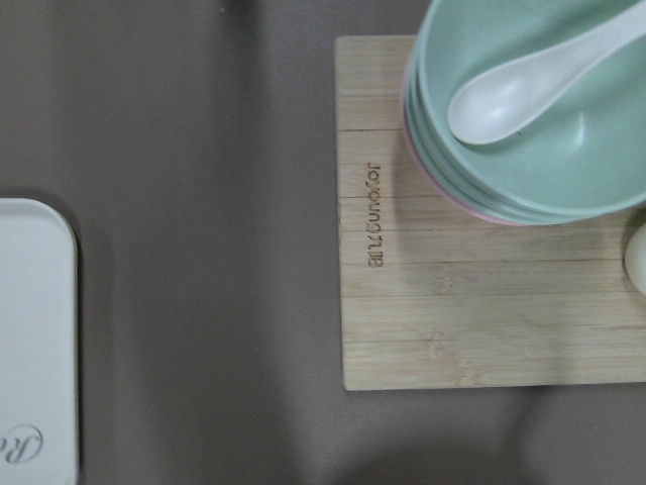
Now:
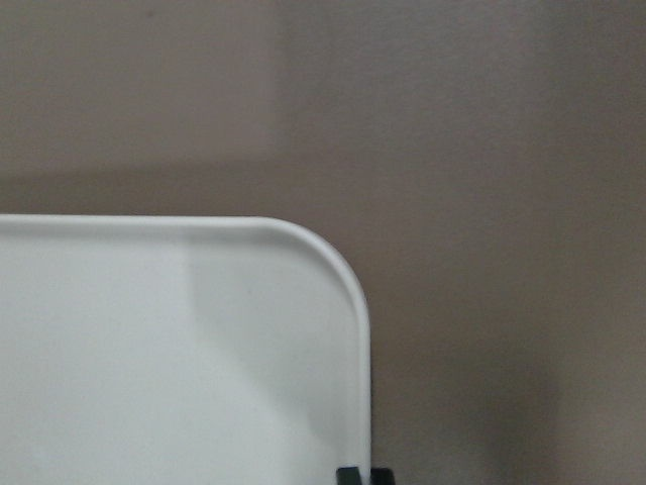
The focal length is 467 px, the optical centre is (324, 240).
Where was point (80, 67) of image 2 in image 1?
out of view
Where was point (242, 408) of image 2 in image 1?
out of view
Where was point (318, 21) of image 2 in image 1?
out of view
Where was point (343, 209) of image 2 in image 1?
out of view
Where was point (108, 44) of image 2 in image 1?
out of view
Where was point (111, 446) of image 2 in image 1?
out of view
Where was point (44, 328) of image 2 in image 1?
out of view
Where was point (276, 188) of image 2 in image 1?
out of view
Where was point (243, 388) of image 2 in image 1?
out of view
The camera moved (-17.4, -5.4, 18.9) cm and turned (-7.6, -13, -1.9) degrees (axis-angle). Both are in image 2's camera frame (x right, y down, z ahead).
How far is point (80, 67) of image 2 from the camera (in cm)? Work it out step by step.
Same point in image 1: out of view, so can't triangulate
Depth by eye ≈ 19.5 cm
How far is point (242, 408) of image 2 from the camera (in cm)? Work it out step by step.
Same point in image 1: out of view, so can't triangulate
Depth by eye ≈ 16.8 cm
